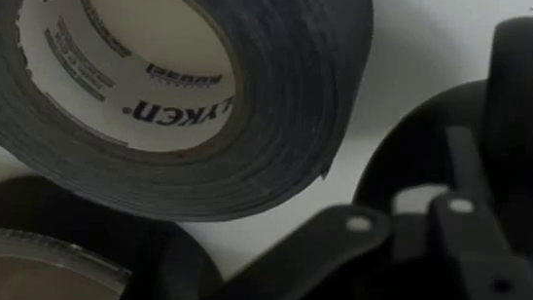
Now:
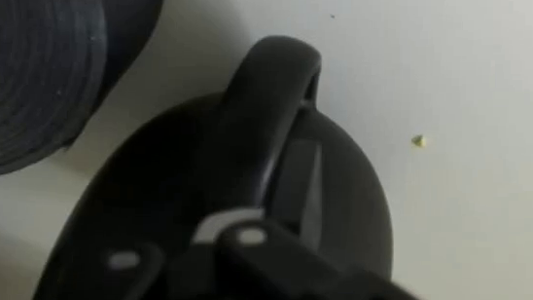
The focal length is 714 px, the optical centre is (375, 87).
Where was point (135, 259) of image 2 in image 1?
on the gripper
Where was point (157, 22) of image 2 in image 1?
[370, 49]
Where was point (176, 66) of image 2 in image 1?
[392, 84]
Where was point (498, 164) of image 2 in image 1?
out of view
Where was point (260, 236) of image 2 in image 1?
on the gripper
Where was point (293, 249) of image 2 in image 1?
on the gripper
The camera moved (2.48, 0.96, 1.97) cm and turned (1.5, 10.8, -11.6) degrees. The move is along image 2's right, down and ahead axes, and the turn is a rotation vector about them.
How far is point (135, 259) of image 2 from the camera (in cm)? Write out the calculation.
Match in image 1: it moves with the camera, so can't triangulate
Depth ≈ 10.6 cm
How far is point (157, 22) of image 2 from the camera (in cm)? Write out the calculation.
Match in image 1: (370, 49)
Lens distortion: small
Corrected for the turn = (370, 49) rotated by (-1.5, -10.8, 11.6) degrees = (241, 53)
Parallax in x = 241 - 157 = 84 px
Pixels from centre = 241 - 375 = -134 px
Depth = (focal length * move right - pixels from centre * move ahead) / parallax = (714 * 2.48 - (-134) * 1.97) / 84 = (1770.72 - (-263.98)) / 84 = 2034.7 / 84 = 24.2 cm
